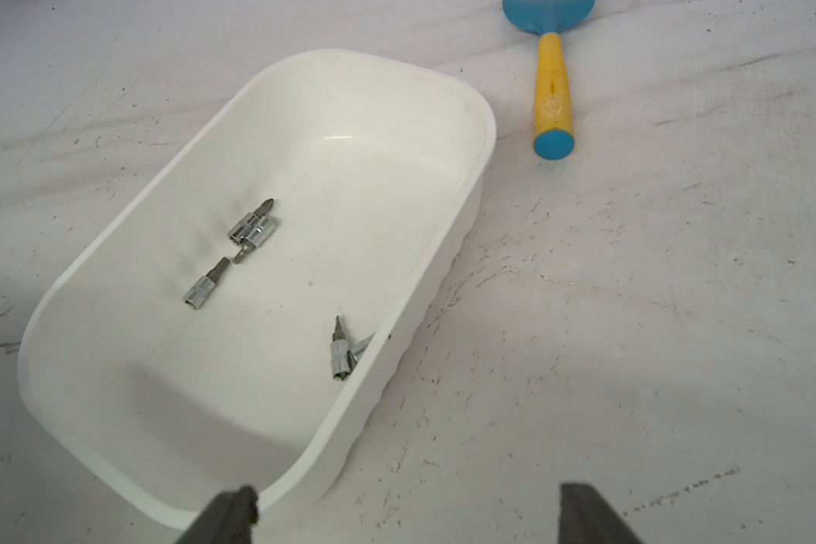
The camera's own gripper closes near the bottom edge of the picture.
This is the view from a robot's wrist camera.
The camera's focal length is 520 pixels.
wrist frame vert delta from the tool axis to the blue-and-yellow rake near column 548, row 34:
up by 1.3 inches
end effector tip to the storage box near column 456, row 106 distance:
9.4 inches
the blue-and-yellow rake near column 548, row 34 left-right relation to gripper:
right
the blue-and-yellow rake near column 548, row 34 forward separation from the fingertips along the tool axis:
13.3 inches
